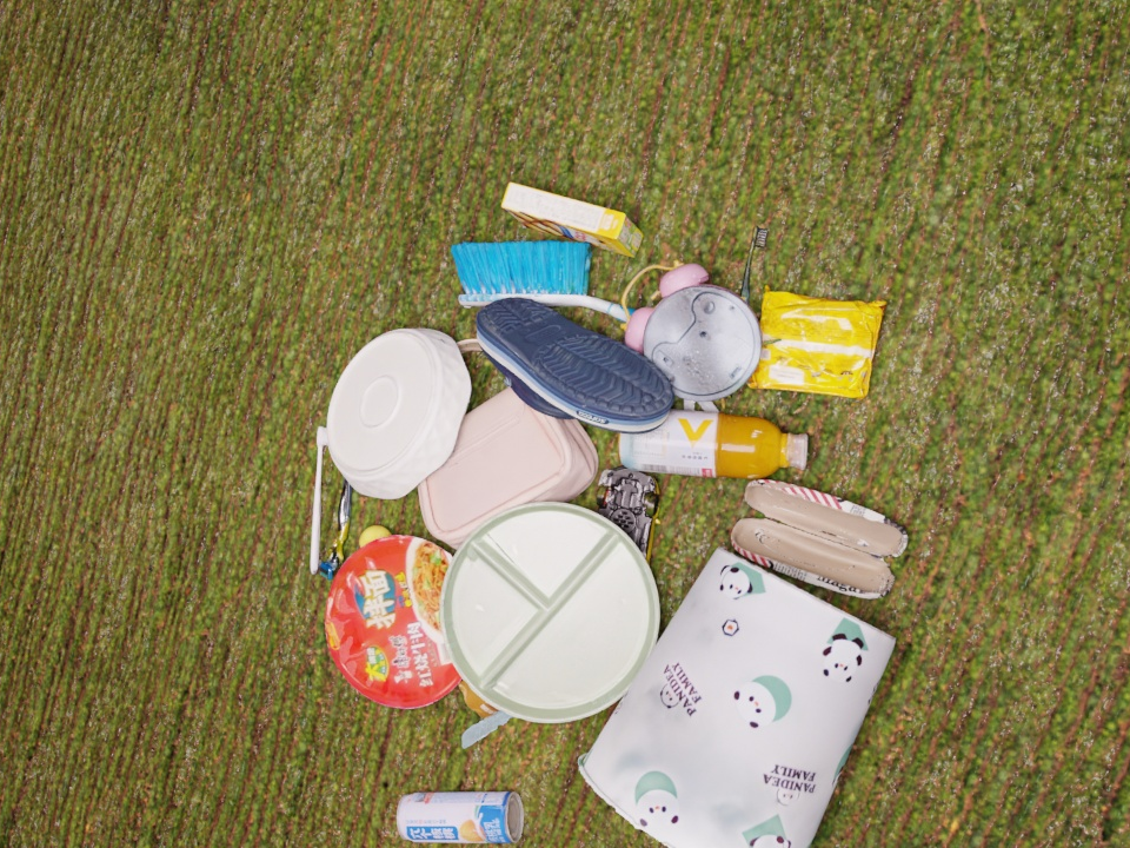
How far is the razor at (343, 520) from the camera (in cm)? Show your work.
Edges: (352, 488), (325, 578)
True span across the line of sight ≈ 11.4 cm
Span in pixels = √((352 − 325)² + (578 − 488)²) = 94 px
Focal length ≈ 1080 px
Distance = focal length × true span / span in pixels = 1080 × 11.4 / 94 = 131.0 cm
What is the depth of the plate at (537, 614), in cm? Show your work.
Edges: (550, 502), (550, 724)
True span across the line of sight ≈ 23.2 cm
Span in pixels = 724 − 502 = 222 px
Distance = focal length × true span / span in pixels = 1080 × 23.2 / 222 = 112.9 cm
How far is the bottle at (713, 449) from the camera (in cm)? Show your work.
Edges: (618, 438), (807, 450)
True span across the line of sight ≈ 19.5 cm
Span in pixels = √((807 − 618)² + (450 − 438)²) = 189 px
Distance = focal length × true span / span in pixels = 1080 × 19.5 / 189 = 111.4 cm
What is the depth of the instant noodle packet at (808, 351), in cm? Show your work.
Edges: (759, 322), (879, 334)
True span across the line of sight ≈ 12.4 cm
Span in pixels = √((879 − 759)² + (334 − 322)²) = 121 px
Distance = focal length × true span / span in pixels = 1080 × 12.4 / 121 = 110.7 cm
